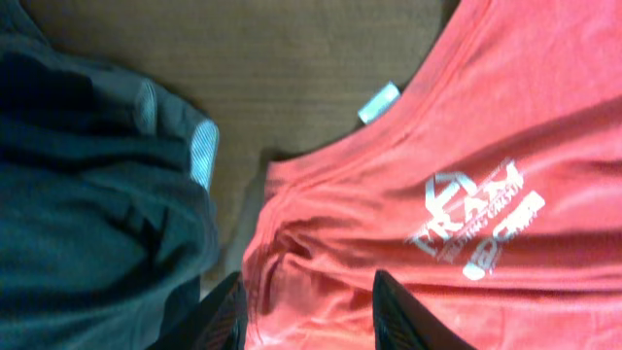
**Sliding the T-shirt at pixel (466, 116) straight sideways out of the frame, which way is the shorter trip, left or right?**
right

**To find the T-shirt at pixel (466, 116) in a copy of this photo flipped top-to-bottom, should you look on the left or right?**
right

**If this photo were flipped vertically, would the white neck tag at pixel (378, 102) appear on the right or left side of the gripper?**
right

